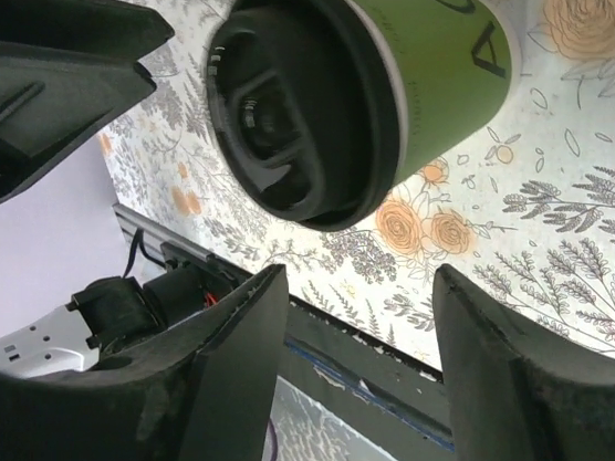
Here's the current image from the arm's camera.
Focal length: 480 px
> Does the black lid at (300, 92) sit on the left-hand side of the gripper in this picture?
yep
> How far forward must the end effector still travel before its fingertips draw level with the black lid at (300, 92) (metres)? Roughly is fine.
0.03
